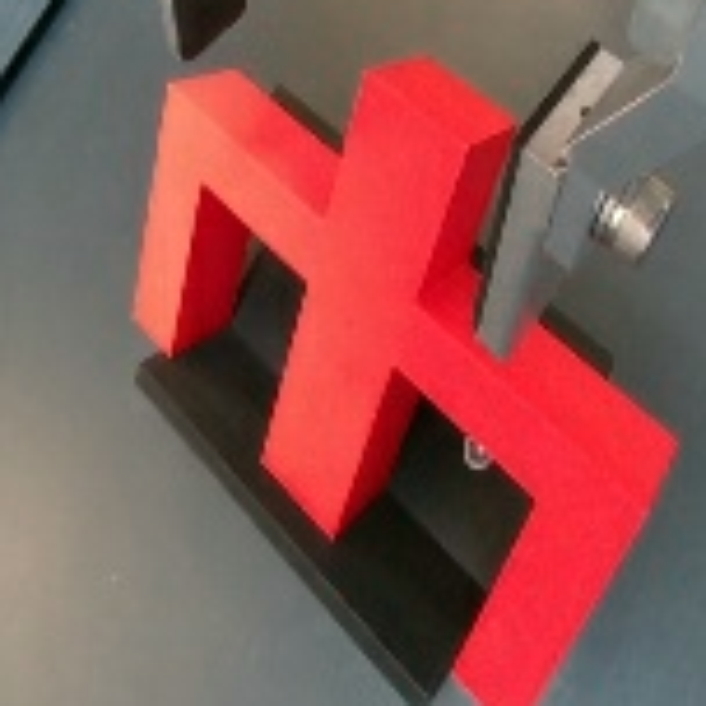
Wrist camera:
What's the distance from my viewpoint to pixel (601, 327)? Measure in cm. 24 cm
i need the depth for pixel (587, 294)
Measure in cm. 25 cm
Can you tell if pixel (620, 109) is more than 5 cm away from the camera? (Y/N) Y
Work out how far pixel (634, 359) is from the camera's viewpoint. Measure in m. 0.24 m
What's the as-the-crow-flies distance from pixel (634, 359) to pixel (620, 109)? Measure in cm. 15 cm
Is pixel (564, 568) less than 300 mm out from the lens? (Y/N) Y
